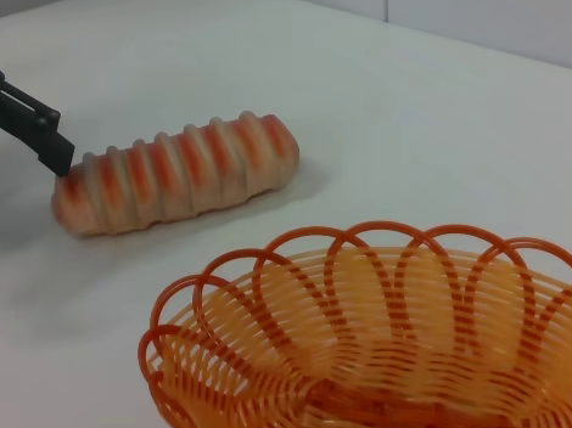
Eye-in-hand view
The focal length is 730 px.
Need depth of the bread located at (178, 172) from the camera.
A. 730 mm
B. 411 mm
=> B
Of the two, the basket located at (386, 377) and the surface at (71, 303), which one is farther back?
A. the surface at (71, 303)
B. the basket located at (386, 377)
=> A
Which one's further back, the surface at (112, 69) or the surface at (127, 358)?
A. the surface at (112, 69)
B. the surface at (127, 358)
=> A
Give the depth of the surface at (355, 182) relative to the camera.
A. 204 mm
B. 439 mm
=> B
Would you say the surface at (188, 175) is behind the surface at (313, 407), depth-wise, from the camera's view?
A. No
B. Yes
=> B
